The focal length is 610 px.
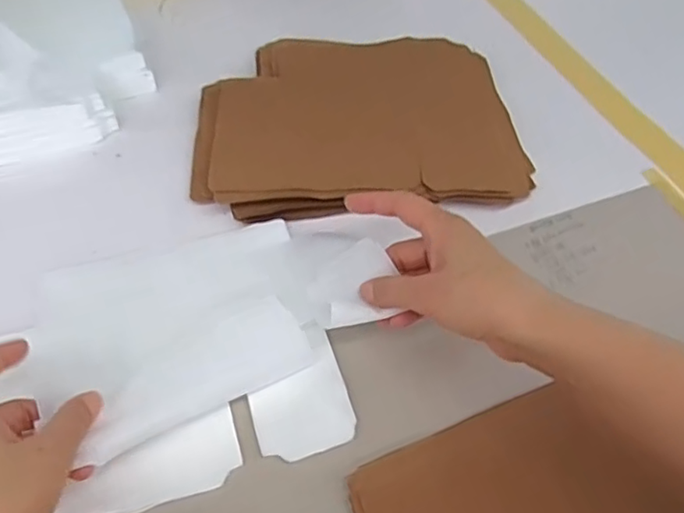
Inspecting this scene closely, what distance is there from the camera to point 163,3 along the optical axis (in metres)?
0.668

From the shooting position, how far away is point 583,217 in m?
0.493

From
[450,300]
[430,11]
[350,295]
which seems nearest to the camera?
[450,300]

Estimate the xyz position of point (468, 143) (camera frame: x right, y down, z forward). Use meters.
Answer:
(0.109, -0.097, 0.526)

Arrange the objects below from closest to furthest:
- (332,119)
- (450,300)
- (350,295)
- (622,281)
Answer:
(450,300) → (350,295) → (622,281) → (332,119)

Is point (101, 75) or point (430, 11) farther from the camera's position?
point (430, 11)

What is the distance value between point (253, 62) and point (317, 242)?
0.261 metres

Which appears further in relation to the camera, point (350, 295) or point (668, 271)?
point (668, 271)

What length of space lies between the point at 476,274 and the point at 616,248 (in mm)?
203

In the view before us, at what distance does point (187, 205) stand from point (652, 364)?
0.356 meters

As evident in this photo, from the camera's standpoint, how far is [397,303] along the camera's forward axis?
0.374 m

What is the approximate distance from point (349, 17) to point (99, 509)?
58.1 centimetres

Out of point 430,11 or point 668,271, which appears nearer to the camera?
point 668,271

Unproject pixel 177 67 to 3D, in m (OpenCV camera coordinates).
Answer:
(-0.161, -0.185, 0.596)

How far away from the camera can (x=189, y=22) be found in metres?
0.659

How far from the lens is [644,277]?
468mm

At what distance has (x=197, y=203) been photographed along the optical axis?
0.498m

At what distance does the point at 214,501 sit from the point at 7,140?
0.350 metres

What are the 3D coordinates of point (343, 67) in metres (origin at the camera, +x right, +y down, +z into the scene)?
(0.001, -0.183, 0.592)

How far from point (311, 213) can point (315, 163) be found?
0.160ft

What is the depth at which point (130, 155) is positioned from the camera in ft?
1.711

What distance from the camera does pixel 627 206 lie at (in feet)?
1.630

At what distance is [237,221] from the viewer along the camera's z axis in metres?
0.481
